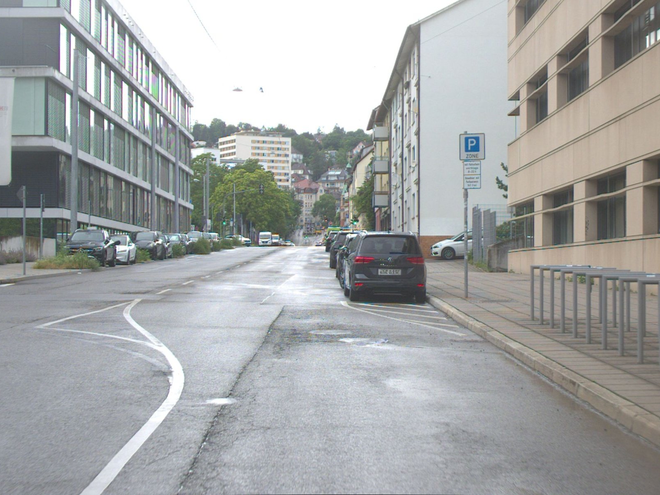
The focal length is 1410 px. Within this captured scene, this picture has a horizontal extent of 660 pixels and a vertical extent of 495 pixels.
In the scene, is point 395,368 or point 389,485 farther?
point 395,368

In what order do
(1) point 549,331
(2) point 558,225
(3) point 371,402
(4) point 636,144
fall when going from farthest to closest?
(2) point 558,225
(4) point 636,144
(1) point 549,331
(3) point 371,402

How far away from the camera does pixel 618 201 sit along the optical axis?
39360mm

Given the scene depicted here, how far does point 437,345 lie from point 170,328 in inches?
182

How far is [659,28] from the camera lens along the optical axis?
33.8 metres

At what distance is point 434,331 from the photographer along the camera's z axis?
22.4 meters

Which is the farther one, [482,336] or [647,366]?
[482,336]

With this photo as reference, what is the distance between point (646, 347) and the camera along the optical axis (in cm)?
1767

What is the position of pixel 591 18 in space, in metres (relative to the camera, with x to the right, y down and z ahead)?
(7.48, -6.51, 40.38)

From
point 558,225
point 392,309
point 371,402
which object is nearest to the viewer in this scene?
point 371,402

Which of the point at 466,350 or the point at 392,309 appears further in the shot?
the point at 392,309

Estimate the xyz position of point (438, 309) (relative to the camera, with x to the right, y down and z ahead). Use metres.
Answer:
(2.21, 1.26, 28.90)

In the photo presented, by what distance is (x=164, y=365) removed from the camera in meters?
16.0

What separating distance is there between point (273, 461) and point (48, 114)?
6674cm

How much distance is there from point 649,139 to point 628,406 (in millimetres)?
21966

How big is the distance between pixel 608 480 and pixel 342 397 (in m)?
4.60

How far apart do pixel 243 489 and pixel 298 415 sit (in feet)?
11.3

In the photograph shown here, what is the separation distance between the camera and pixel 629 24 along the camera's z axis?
3528 centimetres

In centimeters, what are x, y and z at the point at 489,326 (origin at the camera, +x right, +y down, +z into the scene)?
(253, 124, 2231)

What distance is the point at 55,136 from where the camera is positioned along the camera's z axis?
7376cm

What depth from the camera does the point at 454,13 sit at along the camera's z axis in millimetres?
76768

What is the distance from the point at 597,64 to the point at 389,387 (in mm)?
30643

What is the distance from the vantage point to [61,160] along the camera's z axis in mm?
77072
